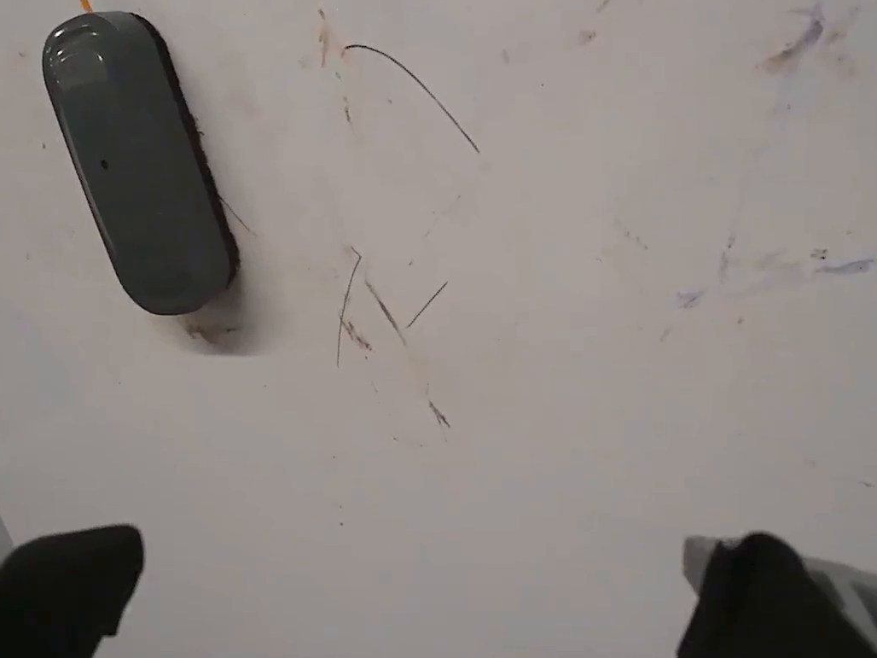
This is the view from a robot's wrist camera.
### Give the true size of the eraser along its longest axis.
[a] 12.4 cm [b] 8.0 cm
[a]

